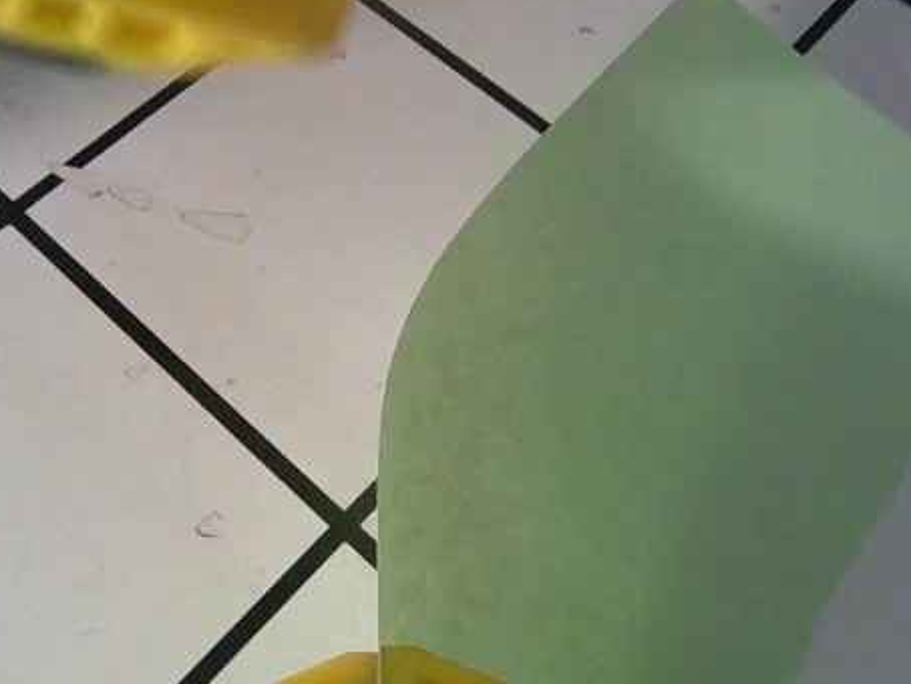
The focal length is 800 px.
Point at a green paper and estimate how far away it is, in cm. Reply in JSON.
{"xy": [680, 355], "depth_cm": 16.3}
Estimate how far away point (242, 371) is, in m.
0.161
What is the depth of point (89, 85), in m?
0.185
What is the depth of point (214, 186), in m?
0.176
